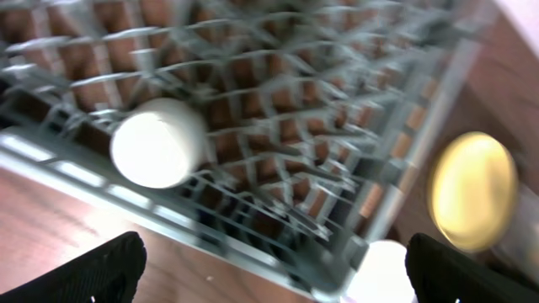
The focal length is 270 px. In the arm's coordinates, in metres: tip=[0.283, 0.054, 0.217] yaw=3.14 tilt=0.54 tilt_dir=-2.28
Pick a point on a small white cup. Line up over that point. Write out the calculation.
Small white cup: pixel (157, 144)
Going straight down, the gripper lands at: (198, 172)
Gap right in the picture ~ -0.039 m
Gap up in the picture ~ 0.032 m
Picture right, in the arm's axes = (cos(yaw), sin(yaw)) = (cos(3.14), sin(3.14)) = (-1.000, 0.002)
Picture up, in the arm's axes = (-sin(yaw), cos(yaw)) = (-0.002, -1.000)
Move = gap right * picture right + gap up * picture up = -0.039 * (-1.000, 0.002) + 0.032 * (-0.002, -1.000) = (0.039, -0.032) m
Target = tip + move = (0.283, 0.054) + (0.039, -0.032) = (0.322, 0.022) m
Length of the move = sqrt(0.039**2 + (-0.032)**2) = 0.050 m
Lined up before the move (within 0.02 m)? 0.050 >= 0.02, so no
